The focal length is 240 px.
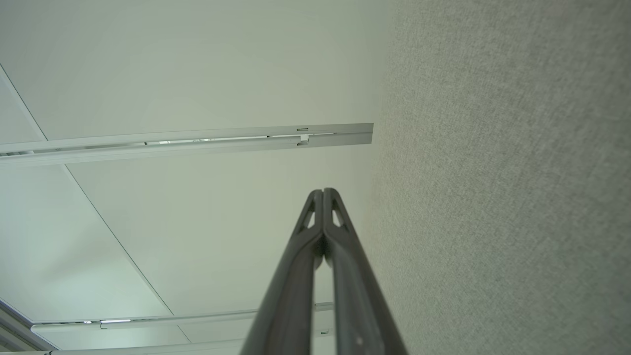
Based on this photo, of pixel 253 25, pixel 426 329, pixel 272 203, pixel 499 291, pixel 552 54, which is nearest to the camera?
pixel 552 54

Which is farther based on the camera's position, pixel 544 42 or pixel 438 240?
pixel 438 240

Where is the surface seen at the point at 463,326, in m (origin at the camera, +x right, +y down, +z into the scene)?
(0.127, 0.129, 0.202)

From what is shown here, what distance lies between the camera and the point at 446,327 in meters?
0.226

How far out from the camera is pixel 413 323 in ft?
0.973

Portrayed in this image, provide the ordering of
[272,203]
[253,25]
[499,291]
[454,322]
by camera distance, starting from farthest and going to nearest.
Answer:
1. [272,203]
2. [253,25]
3. [454,322]
4. [499,291]

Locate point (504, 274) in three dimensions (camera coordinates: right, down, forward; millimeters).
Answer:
(127, 66, 159)

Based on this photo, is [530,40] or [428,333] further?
[428,333]

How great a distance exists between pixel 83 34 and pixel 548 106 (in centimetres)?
77.7

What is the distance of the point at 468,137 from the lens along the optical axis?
7.33 inches

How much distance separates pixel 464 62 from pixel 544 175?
4.16 inches

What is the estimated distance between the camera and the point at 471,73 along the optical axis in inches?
7.11

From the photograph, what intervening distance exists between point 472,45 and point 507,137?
0.078 m

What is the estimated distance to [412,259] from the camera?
29.4cm

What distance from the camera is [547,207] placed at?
0.128 meters

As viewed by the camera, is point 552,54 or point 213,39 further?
point 213,39

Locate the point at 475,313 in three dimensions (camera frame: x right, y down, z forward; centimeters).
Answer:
(12.7, 10.8, 18.7)

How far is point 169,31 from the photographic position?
50.5cm

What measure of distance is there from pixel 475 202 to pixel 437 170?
55 mm

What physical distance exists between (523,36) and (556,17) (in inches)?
0.76

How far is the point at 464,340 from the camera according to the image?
7.96 inches

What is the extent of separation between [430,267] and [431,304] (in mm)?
40

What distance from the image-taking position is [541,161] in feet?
0.428
